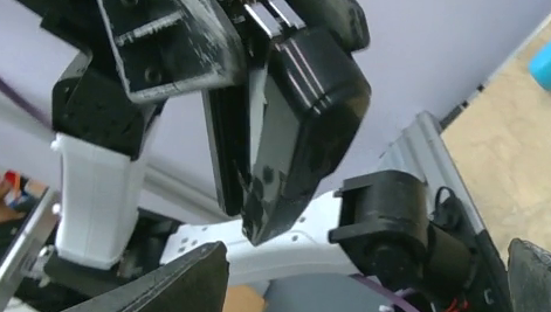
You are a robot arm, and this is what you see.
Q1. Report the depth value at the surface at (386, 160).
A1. approximately 72.7 centimetres

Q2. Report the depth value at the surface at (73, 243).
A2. approximately 47.4 centimetres

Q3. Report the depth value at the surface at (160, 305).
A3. approximately 10.6 centimetres

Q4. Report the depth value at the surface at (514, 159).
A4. approximately 49.7 centimetres

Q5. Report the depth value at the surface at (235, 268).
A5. approximately 48.1 centimetres

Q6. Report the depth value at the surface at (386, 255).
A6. approximately 39.8 centimetres

